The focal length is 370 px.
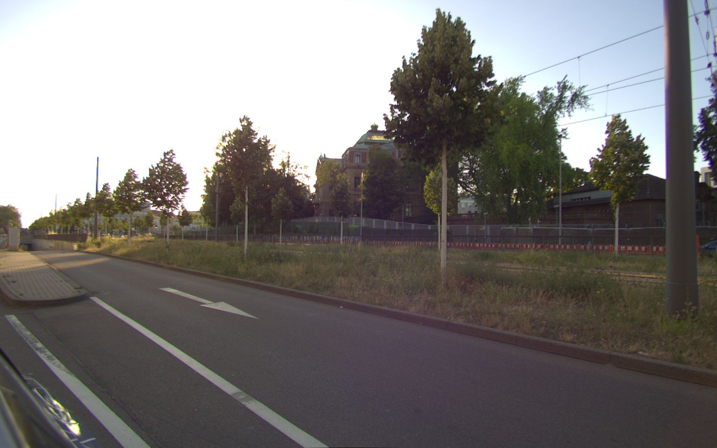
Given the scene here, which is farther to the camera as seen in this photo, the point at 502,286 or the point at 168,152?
the point at 168,152

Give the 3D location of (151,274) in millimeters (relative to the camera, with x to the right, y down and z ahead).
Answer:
(-6985, 1749, 12907)

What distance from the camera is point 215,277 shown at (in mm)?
11312

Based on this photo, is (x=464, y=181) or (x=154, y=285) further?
(x=464, y=181)

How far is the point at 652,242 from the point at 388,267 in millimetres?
28200

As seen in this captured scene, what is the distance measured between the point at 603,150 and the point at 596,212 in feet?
136

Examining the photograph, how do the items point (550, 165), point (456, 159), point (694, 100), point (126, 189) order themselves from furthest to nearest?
point (550, 165) → point (126, 189) → point (456, 159) → point (694, 100)

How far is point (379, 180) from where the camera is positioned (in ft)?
199

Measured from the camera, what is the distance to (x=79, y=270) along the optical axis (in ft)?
49.3

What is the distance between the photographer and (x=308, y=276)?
34.2 feet

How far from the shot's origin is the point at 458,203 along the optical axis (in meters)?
24.5

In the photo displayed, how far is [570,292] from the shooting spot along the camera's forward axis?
24.4 feet

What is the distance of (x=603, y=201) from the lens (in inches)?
2181

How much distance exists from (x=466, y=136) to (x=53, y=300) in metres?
9.10

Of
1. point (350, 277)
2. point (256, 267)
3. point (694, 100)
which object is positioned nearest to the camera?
point (694, 100)

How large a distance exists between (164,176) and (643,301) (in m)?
22.9

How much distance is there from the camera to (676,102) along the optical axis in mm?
5386

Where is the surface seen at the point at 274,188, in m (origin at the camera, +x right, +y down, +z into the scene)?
(-13.85, -5.92, 65.63)

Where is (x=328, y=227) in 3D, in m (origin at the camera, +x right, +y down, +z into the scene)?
(-3.77, 0.76, 57.65)

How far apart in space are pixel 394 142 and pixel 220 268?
346 inches

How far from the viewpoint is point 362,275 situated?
10.3 m

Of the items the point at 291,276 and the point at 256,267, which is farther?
the point at 256,267

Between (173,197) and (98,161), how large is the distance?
26.9 meters
